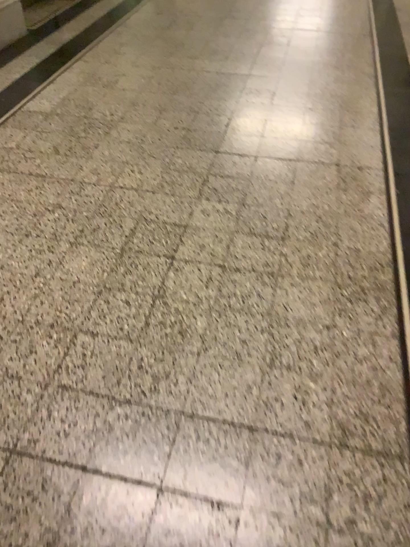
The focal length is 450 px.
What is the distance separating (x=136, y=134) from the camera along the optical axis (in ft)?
8.00

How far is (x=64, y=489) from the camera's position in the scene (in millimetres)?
1113

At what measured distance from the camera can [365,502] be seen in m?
1.09

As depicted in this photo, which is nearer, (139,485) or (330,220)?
(139,485)

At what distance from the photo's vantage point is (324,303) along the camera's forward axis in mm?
1555

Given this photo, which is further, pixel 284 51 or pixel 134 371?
pixel 284 51

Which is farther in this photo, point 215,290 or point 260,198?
point 260,198

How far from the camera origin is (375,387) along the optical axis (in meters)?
1.32

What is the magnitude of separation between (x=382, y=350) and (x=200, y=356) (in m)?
0.57

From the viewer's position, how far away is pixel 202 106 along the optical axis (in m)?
2.69

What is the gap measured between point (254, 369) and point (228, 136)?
4.80 ft

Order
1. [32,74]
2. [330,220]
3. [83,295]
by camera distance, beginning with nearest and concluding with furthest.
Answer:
[83,295] < [330,220] < [32,74]

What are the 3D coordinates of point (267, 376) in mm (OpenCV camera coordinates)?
(186, 321, 1345)

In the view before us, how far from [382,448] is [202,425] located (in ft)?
1.56

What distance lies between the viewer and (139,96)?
2809mm

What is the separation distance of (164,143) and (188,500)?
1769mm

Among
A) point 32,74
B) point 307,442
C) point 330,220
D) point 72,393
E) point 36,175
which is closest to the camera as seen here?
point 307,442

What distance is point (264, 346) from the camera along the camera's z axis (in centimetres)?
142

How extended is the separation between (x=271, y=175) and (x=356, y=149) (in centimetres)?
52

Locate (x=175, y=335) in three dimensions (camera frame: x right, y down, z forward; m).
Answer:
(-0.09, 0.22, 1.46)

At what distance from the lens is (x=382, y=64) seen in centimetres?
322

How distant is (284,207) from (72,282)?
934 mm

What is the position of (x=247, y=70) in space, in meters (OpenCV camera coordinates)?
(0.30, -1.35, 3.11)
